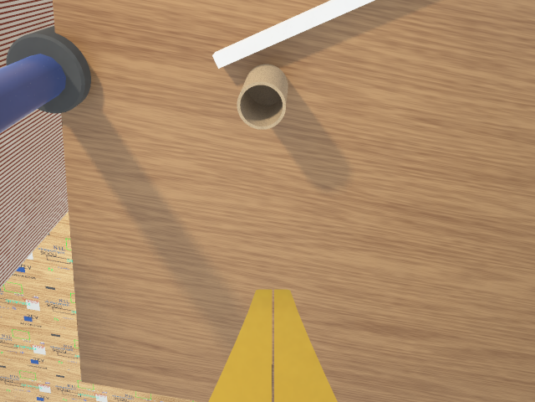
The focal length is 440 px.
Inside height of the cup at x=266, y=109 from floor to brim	0.070 meters
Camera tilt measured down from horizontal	60 degrees
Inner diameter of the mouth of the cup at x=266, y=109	0.043 meters
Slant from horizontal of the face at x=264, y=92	0 degrees
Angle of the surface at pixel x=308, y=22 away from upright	90 degrees
